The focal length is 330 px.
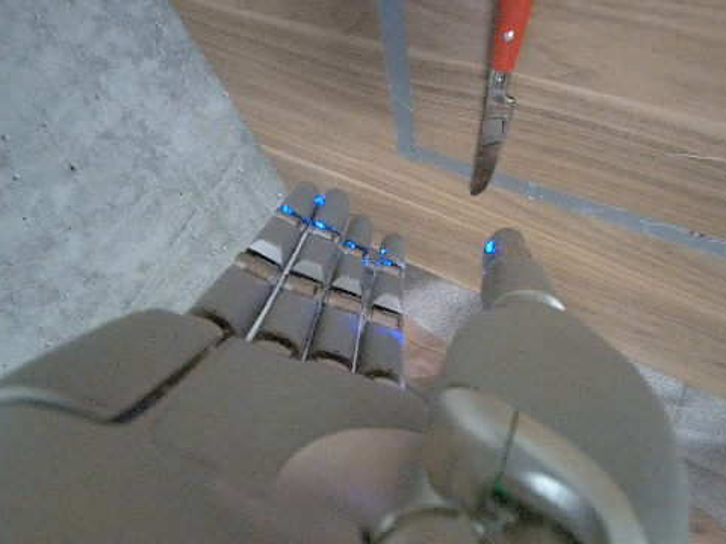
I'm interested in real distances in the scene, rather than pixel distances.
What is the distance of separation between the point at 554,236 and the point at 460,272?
0.587 ft

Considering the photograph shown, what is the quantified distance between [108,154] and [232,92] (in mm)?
135

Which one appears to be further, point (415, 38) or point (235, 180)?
point (235, 180)

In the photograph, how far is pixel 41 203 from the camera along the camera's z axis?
29.8cm

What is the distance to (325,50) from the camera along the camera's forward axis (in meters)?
0.265

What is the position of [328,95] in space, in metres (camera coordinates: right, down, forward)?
(-0.029, -0.145, 0.307)

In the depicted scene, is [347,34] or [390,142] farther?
[390,142]

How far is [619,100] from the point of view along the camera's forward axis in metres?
0.178

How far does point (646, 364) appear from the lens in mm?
406

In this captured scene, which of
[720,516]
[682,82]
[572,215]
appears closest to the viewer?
[682,82]

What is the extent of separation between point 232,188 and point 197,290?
0.439 feet

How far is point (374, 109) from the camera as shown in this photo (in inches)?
11.41

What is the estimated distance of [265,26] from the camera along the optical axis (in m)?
0.279

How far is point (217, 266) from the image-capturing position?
0.479m

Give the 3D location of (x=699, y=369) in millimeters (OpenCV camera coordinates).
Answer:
(387, 104, 350)

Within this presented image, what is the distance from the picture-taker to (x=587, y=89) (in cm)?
18.3

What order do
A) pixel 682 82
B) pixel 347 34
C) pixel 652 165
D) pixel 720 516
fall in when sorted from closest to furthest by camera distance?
pixel 682 82
pixel 652 165
pixel 347 34
pixel 720 516

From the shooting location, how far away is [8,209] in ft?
0.928

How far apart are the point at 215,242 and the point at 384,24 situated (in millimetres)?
339

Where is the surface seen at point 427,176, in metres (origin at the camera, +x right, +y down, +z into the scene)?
(0.064, -0.087, 0.326)

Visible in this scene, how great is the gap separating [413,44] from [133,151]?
0.281 meters

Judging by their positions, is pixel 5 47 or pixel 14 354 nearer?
pixel 5 47

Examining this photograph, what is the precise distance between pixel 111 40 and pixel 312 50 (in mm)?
169
